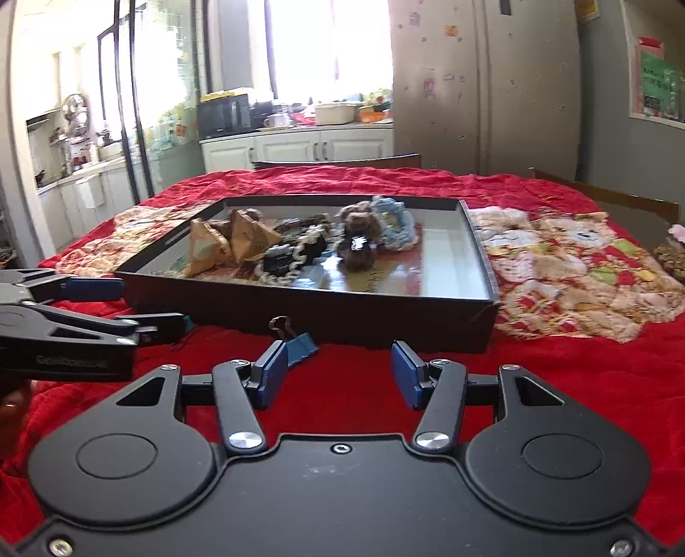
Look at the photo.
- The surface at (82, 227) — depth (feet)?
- 8.3 ft
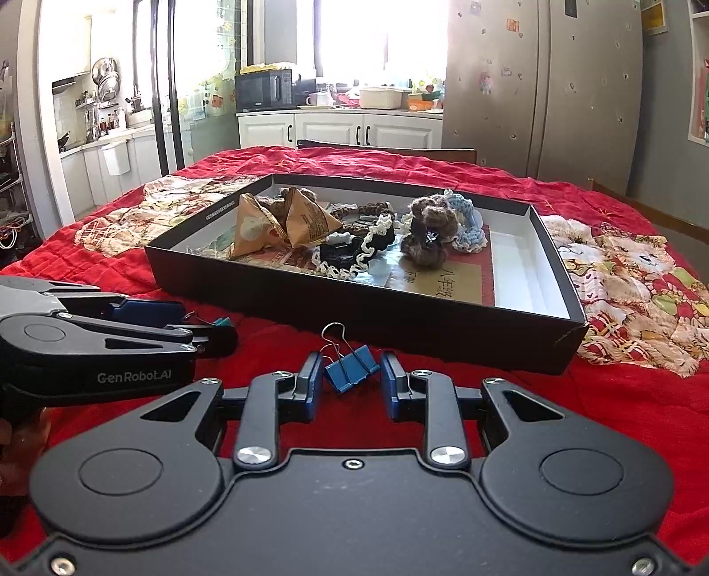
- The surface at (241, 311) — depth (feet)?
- 0.7 ft
